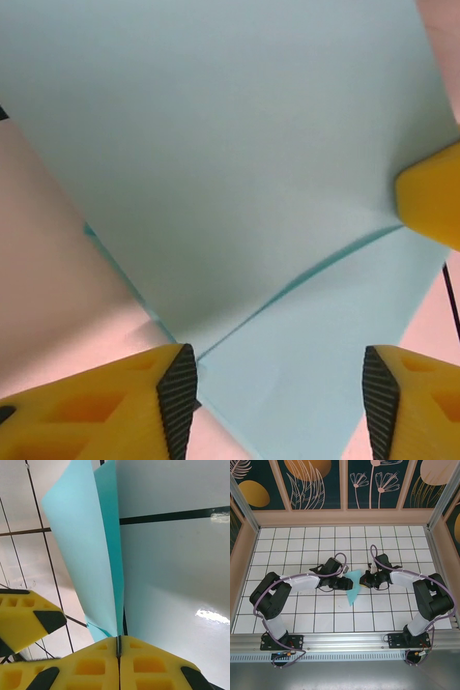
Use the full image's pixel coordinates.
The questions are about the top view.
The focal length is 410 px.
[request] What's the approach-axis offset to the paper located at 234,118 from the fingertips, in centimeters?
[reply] Roughly 2.9 centimeters ahead of the tips.
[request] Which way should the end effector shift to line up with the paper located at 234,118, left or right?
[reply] Hmm, left.
